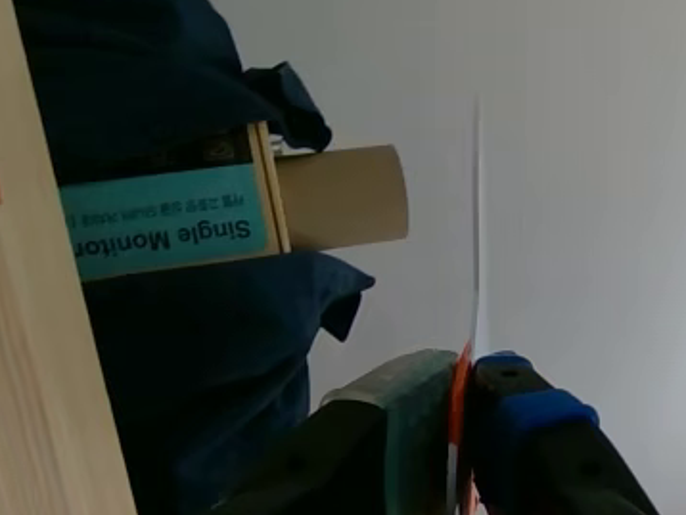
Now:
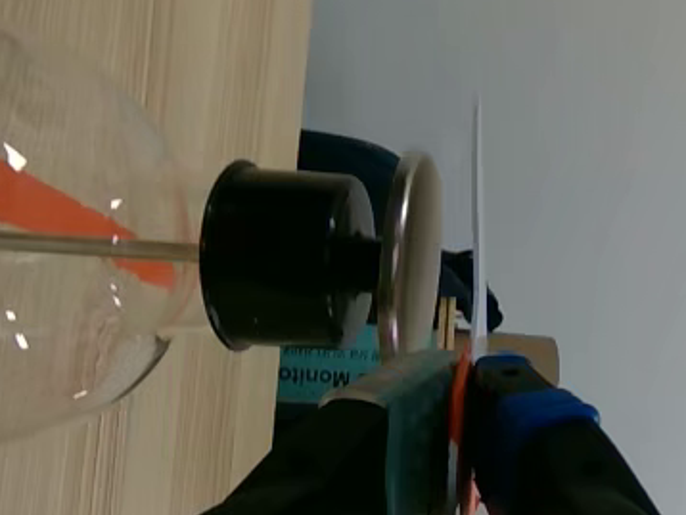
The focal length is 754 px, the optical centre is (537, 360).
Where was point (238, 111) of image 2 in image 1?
out of view
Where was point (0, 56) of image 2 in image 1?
out of view
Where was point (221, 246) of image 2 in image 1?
moved
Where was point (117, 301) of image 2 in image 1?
out of view
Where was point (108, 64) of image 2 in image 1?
out of view
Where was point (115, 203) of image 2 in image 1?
out of view
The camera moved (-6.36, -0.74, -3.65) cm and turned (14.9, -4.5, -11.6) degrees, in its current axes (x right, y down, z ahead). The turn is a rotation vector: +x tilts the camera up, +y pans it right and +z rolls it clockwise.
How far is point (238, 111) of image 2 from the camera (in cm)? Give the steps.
In image 1: out of view, so can't triangulate
Depth ~ 44.7 cm
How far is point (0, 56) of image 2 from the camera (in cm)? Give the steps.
In image 1: out of view, so can't triangulate
Depth ~ 15.0 cm
